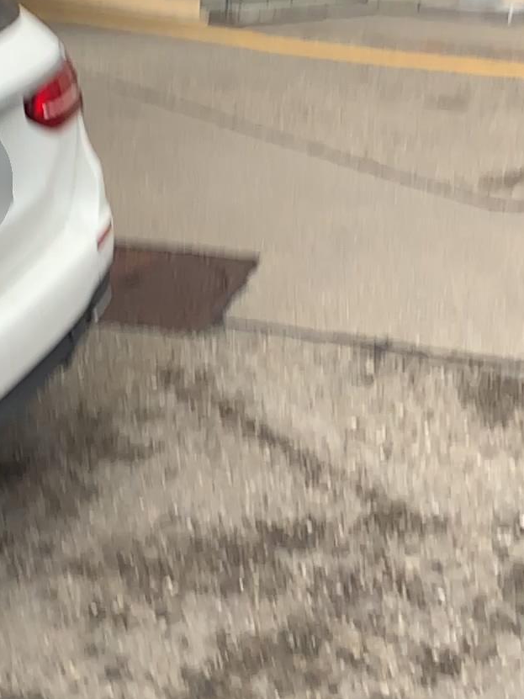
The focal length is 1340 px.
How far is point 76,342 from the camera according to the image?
3579 millimetres

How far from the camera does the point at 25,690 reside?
2.39 meters

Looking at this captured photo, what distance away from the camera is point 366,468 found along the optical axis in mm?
3143

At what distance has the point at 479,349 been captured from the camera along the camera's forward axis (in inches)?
150

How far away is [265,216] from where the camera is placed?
465cm

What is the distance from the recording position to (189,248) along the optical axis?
14.5ft

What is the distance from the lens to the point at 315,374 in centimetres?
361

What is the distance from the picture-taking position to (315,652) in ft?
8.18

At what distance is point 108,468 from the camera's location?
123 inches
